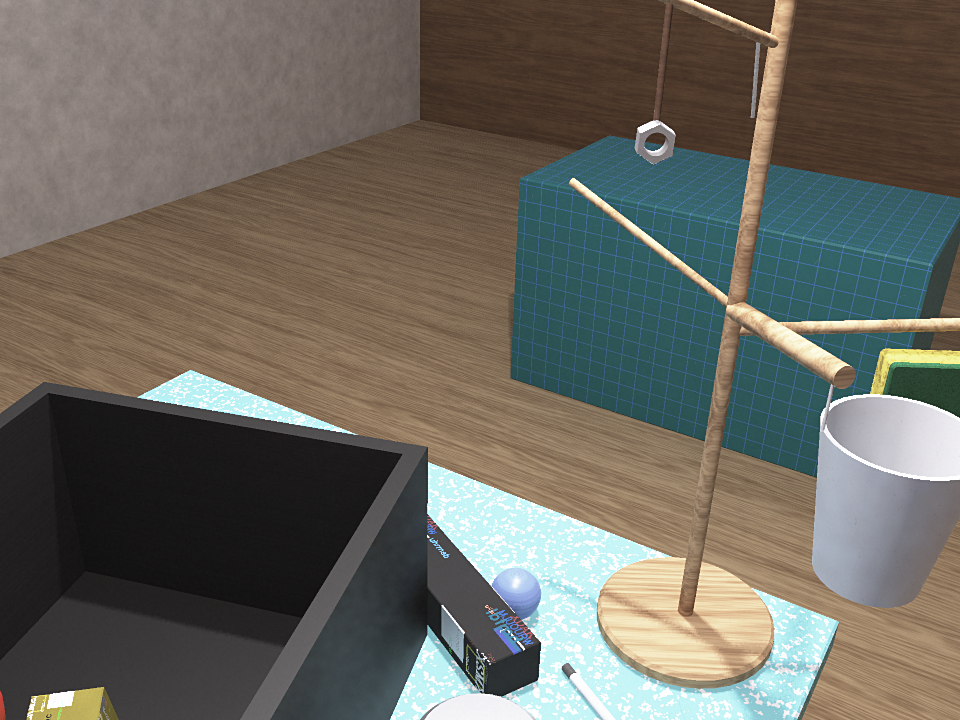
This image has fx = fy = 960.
Width-wise, the ball comes in at 3.7 cm.
Of the cup and the box near (477, 622), the one in front from the camera's view is the cup.
